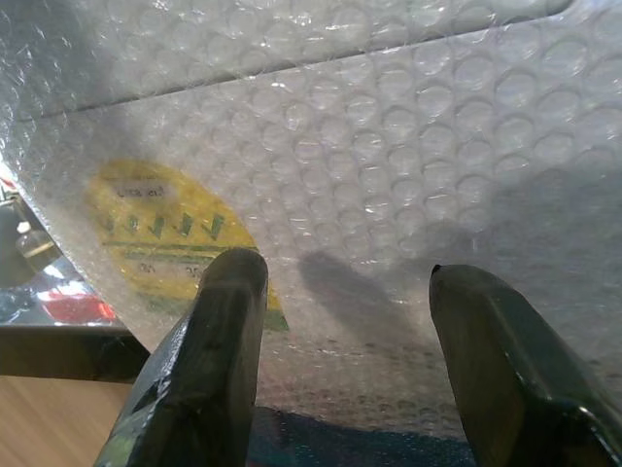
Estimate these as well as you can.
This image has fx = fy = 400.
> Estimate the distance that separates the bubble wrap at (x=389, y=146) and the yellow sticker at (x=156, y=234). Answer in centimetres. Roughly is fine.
10 cm
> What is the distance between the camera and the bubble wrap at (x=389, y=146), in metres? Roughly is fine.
0.10 m
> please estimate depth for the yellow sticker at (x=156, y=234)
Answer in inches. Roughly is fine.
6 in
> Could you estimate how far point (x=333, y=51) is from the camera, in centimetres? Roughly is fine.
9 cm
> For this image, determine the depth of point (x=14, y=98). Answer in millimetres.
137 mm
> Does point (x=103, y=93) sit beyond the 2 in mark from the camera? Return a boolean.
True
